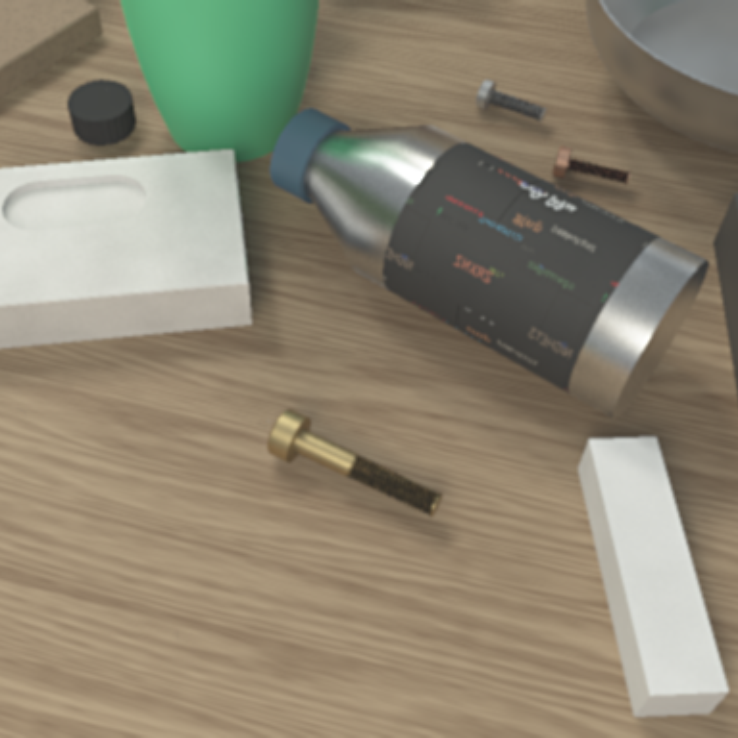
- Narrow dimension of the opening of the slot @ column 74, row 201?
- 0.9 inches
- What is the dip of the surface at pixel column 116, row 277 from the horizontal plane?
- 0°
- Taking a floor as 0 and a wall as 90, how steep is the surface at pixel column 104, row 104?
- 0°
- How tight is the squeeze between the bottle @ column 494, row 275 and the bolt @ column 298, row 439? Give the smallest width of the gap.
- 1.9 inches
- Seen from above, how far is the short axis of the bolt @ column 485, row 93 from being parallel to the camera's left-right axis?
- 65°
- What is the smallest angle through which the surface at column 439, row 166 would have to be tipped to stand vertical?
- 84°
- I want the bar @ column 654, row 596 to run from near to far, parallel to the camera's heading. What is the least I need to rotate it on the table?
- 7°
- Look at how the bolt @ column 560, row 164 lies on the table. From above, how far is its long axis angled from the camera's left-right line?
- 18°
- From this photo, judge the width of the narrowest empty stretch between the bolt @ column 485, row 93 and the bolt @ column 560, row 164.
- 0.8 inches
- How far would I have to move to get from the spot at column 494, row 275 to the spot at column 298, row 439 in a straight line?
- 3.0 inches
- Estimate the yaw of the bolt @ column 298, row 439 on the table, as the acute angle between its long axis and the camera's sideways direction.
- 27°
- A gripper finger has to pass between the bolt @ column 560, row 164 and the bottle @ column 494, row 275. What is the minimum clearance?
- 1.7 inches
